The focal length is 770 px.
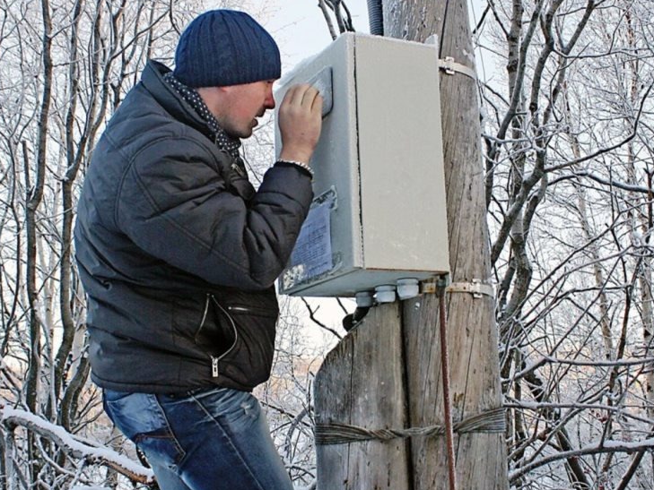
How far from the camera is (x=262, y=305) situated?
173cm

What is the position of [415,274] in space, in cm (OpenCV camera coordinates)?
(22, 7, 190)

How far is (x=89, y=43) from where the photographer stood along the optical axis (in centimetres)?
646

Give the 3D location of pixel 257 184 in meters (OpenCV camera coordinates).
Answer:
(-0.66, -0.57, 7.24)

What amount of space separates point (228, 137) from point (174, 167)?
0.28 m

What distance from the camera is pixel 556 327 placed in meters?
7.87

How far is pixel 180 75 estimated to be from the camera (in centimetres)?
178

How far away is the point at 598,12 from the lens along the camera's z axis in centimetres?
1083

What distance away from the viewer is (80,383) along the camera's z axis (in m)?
5.96

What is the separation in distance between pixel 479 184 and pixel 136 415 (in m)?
1.06

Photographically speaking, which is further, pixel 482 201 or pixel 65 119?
pixel 65 119

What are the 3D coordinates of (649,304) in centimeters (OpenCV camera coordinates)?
(334, 61, 802)

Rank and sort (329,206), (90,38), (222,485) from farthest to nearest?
(90,38)
(329,206)
(222,485)

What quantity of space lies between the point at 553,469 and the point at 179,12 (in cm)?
484

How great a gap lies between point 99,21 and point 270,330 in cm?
502

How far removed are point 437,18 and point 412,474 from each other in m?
1.25

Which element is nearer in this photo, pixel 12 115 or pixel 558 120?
pixel 558 120

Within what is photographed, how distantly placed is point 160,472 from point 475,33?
11.1ft

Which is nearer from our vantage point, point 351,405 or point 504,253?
point 351,405

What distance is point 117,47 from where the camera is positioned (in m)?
6.36

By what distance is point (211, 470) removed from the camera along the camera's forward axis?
5.15ft

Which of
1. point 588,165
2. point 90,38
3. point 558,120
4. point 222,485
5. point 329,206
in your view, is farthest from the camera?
point 588,165

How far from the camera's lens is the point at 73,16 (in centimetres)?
611
